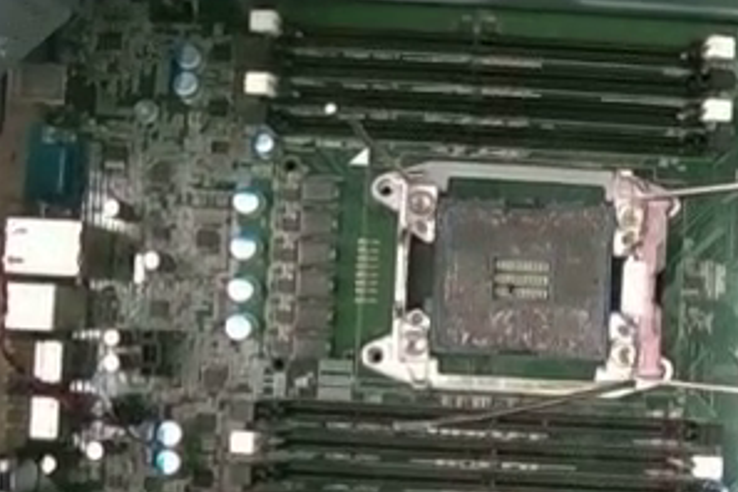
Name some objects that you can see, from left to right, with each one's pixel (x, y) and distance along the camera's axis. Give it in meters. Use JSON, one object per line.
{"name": "black RAM slot", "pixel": [311, 43], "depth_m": 0.329}
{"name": "black RAM slot", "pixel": [366, 75], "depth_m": 0.330}
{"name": "black RAM slot", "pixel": [408, 446], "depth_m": 0.326}
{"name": "metal CPU socket", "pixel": [510, 279], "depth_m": 0.328}
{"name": "black RAM slot", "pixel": [562, 140], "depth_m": 0.329}
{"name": "black RAM slot", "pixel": [597, 113], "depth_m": 0.329}

